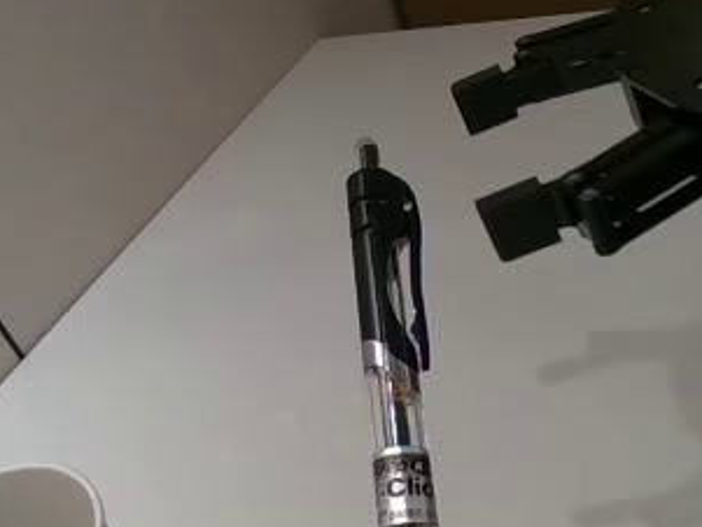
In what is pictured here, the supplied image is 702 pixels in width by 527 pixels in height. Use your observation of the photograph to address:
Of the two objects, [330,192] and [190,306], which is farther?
[330,192]

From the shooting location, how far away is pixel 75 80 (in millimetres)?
581

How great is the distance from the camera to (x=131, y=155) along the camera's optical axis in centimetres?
62.9

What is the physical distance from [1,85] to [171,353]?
18.5 centimetres

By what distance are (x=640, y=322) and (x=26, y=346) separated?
0.355 m

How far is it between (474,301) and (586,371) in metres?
0.082

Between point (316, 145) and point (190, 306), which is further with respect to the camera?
point (316, 145)

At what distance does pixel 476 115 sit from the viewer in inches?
12.15

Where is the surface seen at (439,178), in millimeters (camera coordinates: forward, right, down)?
(591, 57, -55)

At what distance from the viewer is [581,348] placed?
0.433m

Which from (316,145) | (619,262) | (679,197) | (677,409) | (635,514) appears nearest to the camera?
(679,197)

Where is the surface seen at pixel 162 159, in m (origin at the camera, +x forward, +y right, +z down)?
(0.654, -0.133, -0.074)

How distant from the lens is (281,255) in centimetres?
56.9

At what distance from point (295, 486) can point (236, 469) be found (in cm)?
3.3

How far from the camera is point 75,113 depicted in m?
0.583

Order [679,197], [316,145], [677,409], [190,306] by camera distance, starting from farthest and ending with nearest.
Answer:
1. [316,145]
2. [190,306]
3. [677,409]
4. [679,197]

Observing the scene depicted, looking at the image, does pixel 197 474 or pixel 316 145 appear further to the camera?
pixel 316 145

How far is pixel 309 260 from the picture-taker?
21.91 inches

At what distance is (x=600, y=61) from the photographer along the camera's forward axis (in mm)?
288

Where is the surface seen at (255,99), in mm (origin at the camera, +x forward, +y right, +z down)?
(745, -77, -133)

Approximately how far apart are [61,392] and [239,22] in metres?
0.338

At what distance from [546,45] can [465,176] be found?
28.3 centimetres

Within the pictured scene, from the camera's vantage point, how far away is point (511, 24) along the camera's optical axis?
75.3cm
